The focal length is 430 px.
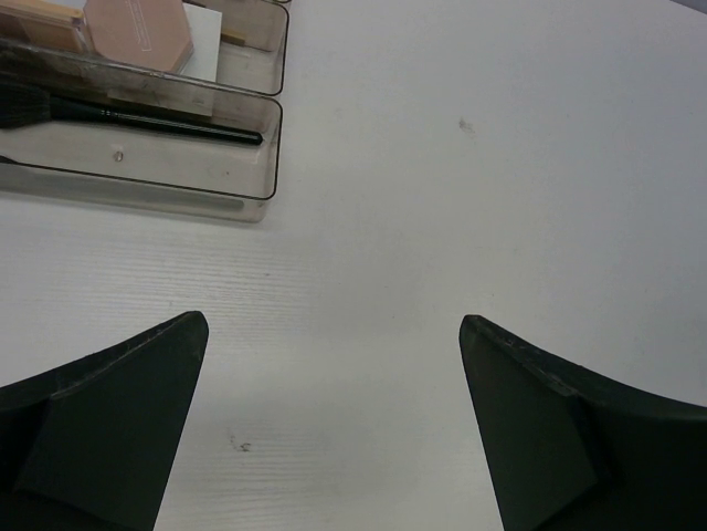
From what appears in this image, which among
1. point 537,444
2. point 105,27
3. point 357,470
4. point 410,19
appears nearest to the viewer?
point 537,444

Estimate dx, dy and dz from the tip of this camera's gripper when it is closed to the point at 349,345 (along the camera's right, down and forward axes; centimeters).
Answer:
(0.6, 4.3, 20.3)

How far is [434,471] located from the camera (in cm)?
35.5

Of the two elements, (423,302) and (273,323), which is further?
(423,302)

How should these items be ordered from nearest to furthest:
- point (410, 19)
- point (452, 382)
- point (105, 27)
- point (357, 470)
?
point (105, 27) < point (357, 470) < point (452, 382) < point (410, 19)

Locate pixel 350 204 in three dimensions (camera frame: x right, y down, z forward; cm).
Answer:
(0.1, -5.9, 37.5)

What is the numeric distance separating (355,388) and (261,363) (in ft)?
0.26

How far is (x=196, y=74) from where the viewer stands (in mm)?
324

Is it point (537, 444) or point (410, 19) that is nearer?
point (537, 444)

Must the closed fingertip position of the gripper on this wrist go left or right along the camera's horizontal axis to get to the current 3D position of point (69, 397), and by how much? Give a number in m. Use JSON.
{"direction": "left", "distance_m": 0.045}

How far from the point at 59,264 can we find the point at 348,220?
0.717 ft

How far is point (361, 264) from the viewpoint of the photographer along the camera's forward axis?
14.49 inches

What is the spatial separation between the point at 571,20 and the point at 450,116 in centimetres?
23.4

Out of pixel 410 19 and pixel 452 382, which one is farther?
pixel 410 19

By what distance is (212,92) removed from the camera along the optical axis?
0.979 ft

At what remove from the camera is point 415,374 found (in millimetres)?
366

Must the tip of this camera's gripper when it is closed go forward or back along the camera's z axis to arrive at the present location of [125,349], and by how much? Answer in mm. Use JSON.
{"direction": "back", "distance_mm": 43}

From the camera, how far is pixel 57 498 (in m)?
0.07

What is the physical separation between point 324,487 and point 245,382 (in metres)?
0.10

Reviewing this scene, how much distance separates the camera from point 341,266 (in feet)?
1.19

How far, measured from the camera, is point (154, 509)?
11.2cm

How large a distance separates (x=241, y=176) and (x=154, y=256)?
0.302ft

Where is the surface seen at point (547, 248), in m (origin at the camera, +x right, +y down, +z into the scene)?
(0.200, -0.024, 0.433)

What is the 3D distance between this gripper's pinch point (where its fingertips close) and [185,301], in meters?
0.21

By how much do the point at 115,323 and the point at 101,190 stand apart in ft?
0.32

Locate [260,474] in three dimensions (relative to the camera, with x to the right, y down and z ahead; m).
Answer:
(-0.065, 0.147, 0.314)

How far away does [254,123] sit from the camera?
13.43 inches
